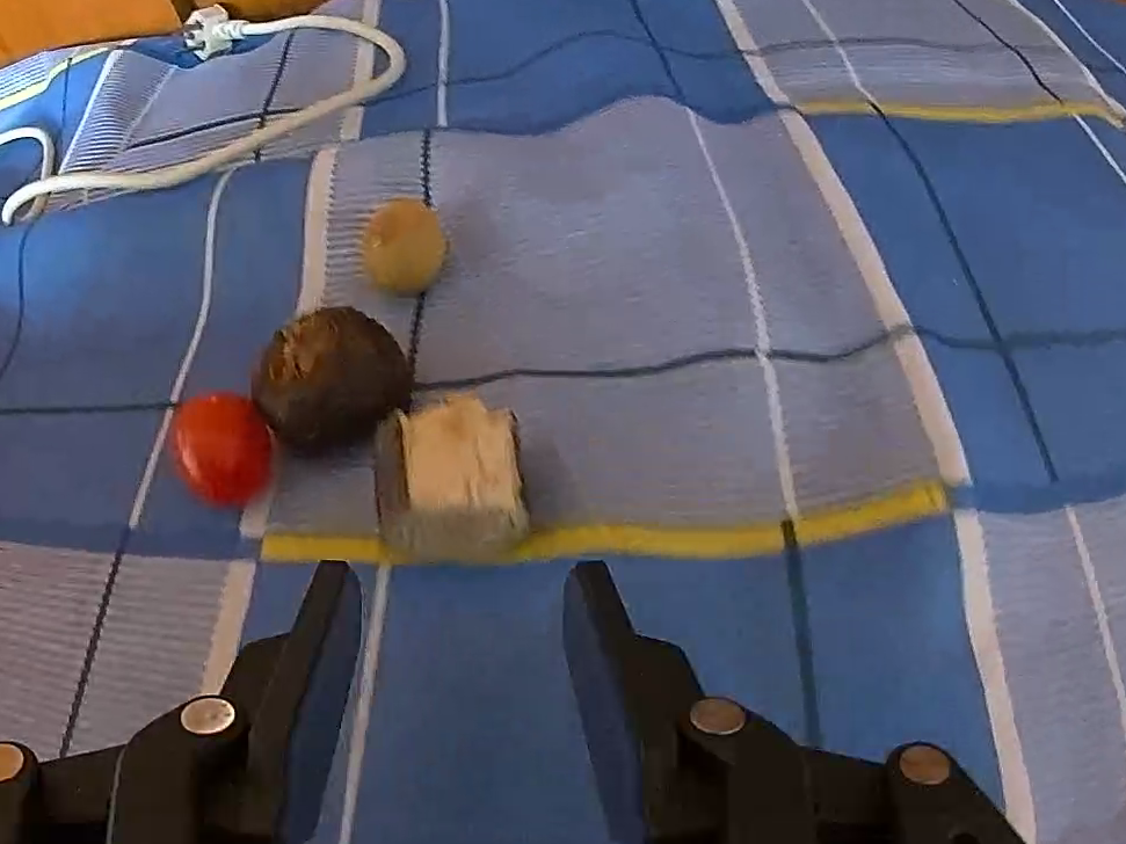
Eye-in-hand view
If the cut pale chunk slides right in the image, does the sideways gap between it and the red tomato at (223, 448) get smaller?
No
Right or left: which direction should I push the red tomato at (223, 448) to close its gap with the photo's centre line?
Right
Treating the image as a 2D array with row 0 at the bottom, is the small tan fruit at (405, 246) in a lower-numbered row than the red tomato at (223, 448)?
No
